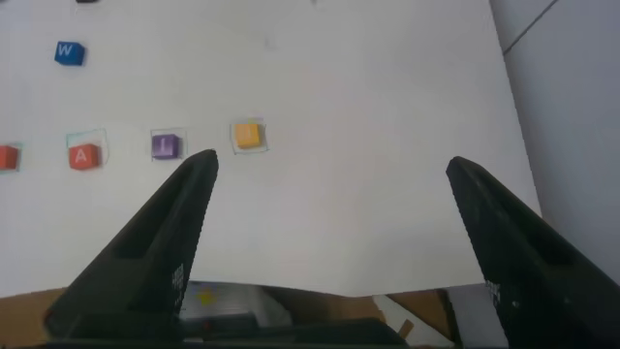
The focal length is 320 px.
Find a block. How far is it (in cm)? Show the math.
Position in the image: (82, 153)
Edge pixels: (84, 144), (84, 169)
Span in the image = 169 − 144 = 25 px
Real span ≈ 3.3 cm
Depth = focal length × real span ÷ span in the image = 320 × 3.3 ÷ 25 = 42.2 cm
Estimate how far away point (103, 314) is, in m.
0.063
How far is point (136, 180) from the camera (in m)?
0.422
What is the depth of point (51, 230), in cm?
41.5
